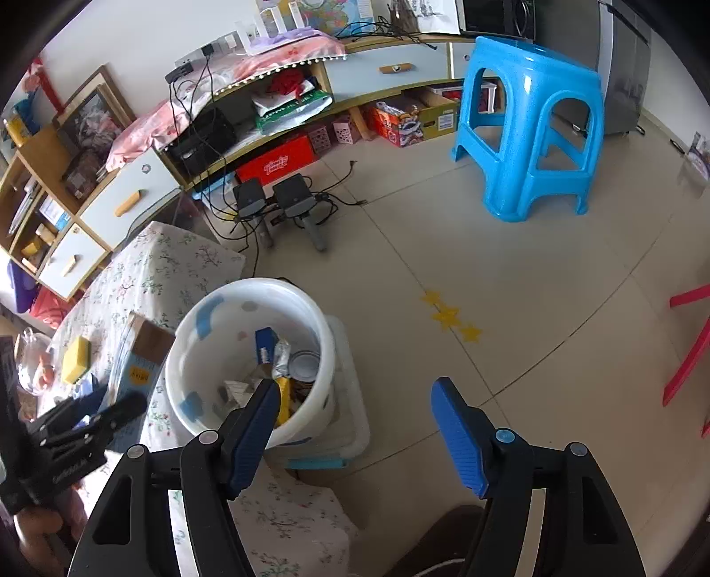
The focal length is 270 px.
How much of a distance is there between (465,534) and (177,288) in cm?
64.3

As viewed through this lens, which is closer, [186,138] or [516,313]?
[516,313]

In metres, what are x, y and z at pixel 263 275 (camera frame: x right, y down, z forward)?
(-0.250, -0.098, 0.700)

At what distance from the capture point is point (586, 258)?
20.95 inches

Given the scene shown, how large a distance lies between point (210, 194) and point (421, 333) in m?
0.81

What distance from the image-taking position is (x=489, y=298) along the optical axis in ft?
1.80

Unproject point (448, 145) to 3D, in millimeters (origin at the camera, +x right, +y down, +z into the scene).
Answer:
(332, -604, 816)

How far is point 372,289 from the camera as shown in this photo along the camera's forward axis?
616mm

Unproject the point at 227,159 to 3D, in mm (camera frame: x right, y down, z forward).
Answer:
(-406, -481, 694)

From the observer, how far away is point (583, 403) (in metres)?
0.40

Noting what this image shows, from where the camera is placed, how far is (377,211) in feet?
2.37

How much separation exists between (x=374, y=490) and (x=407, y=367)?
251mm

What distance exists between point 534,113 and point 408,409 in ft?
2.24

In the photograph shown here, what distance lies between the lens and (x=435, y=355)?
52.3 cm

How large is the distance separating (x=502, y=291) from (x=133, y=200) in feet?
3.51

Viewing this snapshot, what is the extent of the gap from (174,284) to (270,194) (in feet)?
2.02

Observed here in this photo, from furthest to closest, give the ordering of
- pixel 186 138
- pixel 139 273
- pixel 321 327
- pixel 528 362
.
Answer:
1. pixel 186 138
2. pixel 528 362
3. pixel 139 273
4. pixel 321 327

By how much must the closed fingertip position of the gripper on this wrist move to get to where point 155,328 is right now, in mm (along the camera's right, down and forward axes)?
(-157, -24, 42)

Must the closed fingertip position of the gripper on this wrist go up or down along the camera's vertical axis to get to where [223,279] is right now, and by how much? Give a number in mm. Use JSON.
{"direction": "up", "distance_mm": 103}

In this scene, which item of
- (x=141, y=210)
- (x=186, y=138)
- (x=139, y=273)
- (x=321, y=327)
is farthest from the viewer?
(x=141, y=210)

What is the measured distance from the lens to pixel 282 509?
0.28 meters

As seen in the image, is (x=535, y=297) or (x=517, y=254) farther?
(x=517, y=254)

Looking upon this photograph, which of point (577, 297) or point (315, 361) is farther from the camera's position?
point (577, 297)

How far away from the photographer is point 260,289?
0.30 m

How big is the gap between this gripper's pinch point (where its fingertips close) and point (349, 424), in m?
0.28

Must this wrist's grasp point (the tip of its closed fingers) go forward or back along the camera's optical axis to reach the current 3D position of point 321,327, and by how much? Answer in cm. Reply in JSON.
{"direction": "forward", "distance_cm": 13.4}

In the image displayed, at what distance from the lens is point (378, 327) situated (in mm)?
573
